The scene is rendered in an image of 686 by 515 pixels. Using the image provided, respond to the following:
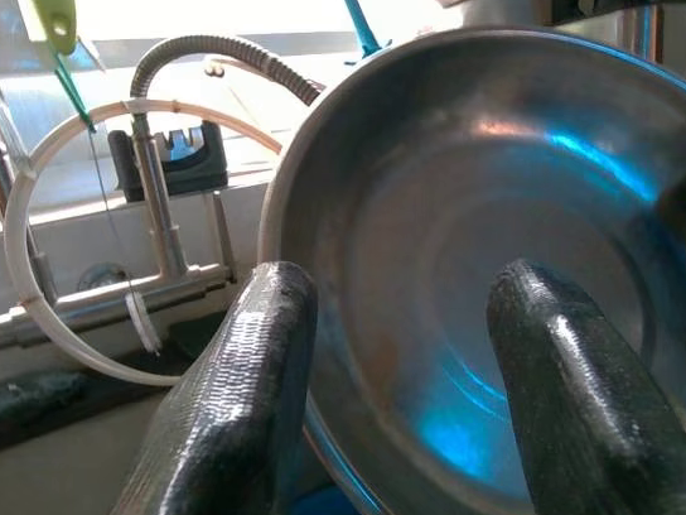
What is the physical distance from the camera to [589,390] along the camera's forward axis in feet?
0.199

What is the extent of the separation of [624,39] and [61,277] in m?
0.479

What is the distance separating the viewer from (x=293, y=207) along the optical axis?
14.8 cm

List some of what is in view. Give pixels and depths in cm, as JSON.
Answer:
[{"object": "bowl", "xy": [551, 211], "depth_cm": 19.1}]

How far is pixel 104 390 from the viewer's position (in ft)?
1.299

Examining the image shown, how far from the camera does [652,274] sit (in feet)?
0.610

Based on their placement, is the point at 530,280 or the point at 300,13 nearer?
the point at 530,280

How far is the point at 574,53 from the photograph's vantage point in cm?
18.1

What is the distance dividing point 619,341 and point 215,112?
37.3 cm

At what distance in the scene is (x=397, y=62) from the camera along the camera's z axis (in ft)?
0.548

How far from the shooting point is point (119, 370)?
1.227 feet

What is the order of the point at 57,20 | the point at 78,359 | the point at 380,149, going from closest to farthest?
1. the point at 380,149
2. the point at 57,20
3. the point at 78,359

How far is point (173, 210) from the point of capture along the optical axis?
0.435 m

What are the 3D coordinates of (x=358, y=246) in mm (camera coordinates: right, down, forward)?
(6, -4, 169)

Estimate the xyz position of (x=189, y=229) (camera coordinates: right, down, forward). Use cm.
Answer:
(-13.2, -2.4, 43.8)

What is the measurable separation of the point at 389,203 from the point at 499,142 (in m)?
0.056

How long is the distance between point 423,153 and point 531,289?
11.1 cm

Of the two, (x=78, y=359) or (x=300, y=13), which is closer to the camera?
(x=78, y=359)
